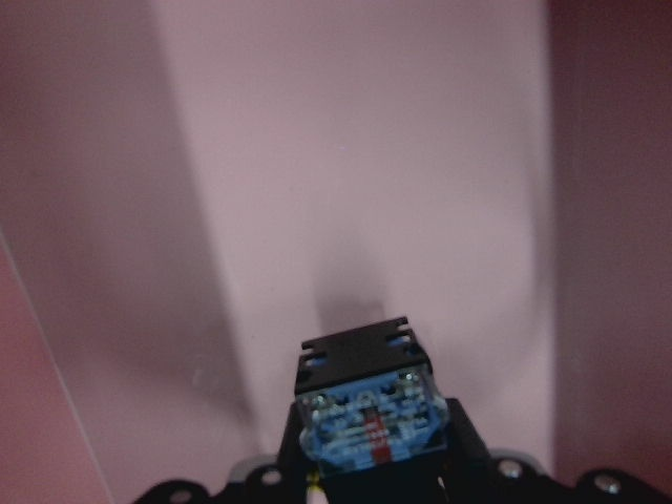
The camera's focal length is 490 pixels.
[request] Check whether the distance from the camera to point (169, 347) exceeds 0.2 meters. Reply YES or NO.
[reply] NO
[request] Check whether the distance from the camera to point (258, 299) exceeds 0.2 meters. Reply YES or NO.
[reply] NO
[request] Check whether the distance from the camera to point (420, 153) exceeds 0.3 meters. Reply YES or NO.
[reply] NO
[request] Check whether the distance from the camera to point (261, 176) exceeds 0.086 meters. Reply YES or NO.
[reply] YES
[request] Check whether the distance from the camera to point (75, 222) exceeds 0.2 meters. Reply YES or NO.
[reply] NO
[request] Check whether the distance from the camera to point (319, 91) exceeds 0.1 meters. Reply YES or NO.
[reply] YES
